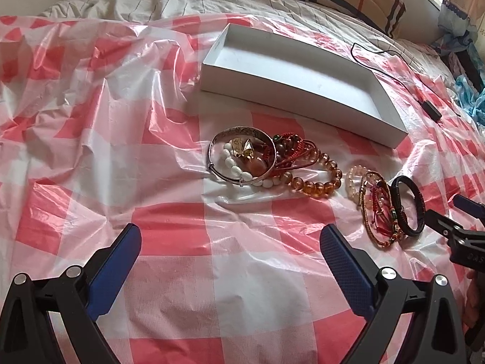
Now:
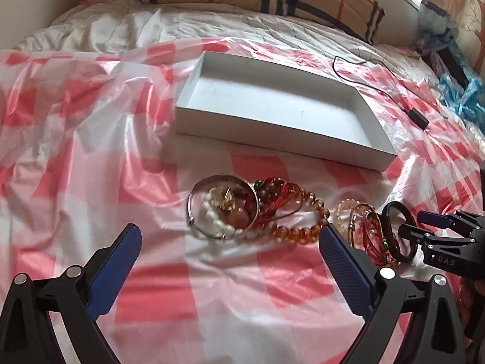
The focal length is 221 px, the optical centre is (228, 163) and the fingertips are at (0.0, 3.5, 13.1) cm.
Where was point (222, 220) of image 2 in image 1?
[241, 167]
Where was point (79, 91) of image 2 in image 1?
[107, 49]
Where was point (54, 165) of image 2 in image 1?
[79, 111]
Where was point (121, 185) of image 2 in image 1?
[145, 128]
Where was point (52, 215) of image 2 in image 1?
[74, 151]
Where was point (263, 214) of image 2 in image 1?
[280, 164]
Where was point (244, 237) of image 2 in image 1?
[260, 184]
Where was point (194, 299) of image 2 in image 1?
[208, 237]
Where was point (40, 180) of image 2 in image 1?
[63, 124]
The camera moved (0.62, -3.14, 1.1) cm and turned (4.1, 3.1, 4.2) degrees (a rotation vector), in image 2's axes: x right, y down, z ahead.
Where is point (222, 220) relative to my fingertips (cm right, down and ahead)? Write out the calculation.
Match in image 1: (241, 167)
Lens distortion: small
Without the rotation = (241, 167) rotated by (-4.1, -3.1, -4.2) degrees = (230, 182)
Shift in y = 182 - 220 = -38 px
Pixels from centre = 182 - 163 = 19 px
Depth = (focal length * move down - pixels from centre * move ahead) / shift = (221 * (-3.14) - 19 * 1.1) / (-38) = (-693.94 - 20.9) / (-38) = -714.84 / (-38) = 18.8 cm
Right of the camera = (x - centre x) * depth / focal length = (222 - 228) * 18.8 / 221 = -0.5 cm
Down from the camera = (y - centre y) * depth / focal length = (220 - 163) * 18.8 / 221 = 4.8 cm
Offset = (right, down, depth) - fingertips = (-0.5, 4.8, 18.8) - (0.0, 3.5, 13.1) = (-0.5, 1.3, 5.7) cm
If I closed now, would that point be between the fingertips? no
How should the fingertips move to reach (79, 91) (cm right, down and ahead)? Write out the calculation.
Match in image 1: (107, 49)
Lens distortion: too large to triangulate
Estimated depth ≈ 21.6 cm
Right of the camera ≈ -18.4 cm
Down from the camera ≈ -8.9 cm
Offset = (right, down, depth) - fingertips = (-18.4, -8.9, 21.6) - (0.0, 3.5, 13.1) = (-18.4, -12.4, 8.5) cm
If I closed now, would that point be between the fingertips? no
